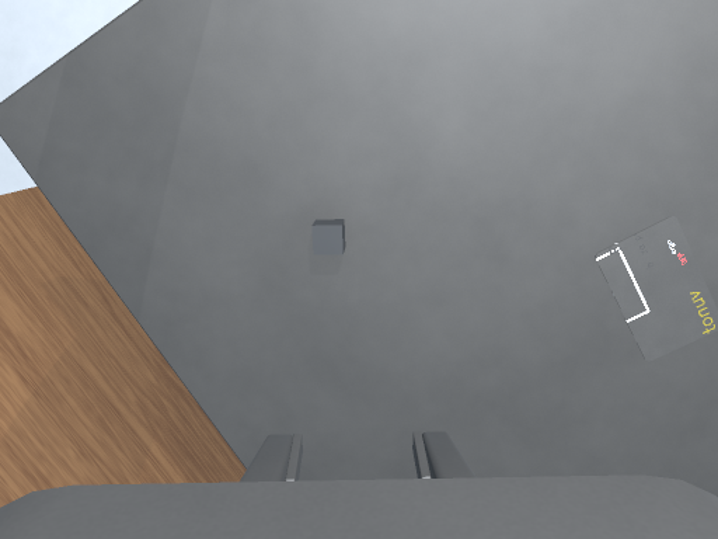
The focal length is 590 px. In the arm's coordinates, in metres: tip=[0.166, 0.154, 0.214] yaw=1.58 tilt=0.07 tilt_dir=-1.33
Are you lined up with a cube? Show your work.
Cube: at (328, 236)
Where the gripper would land: (380, 225)
Offset right in the image ≈ -0.032 m
Offset up in the image ≈ -0.003 m
Image right, in the arm's axes = (cos(yaw), sin(yaw)) = (cos(1.58), sin(1.58)) = (-0.009, 1.000)
Image up, in the arm's axes = (-sin(yaw), cos(yaw)) = (-1.000, -0.009)
Move = offset right × image right + offset up × image up = -0.032 × (-0.009, 1.000) + (-0.003) × (-1.000, -0.009) = (0.003, -0.032) m
Goal = tip + move = (0.166, 0.154) + (0.003, -0.032) = (0.169, 0.122) m
Length of the move = √(0.003² + (-0.032)²) = 0.032 m
Lined up (within 0.02 m)? 0.032 ≥ 0.02, so no
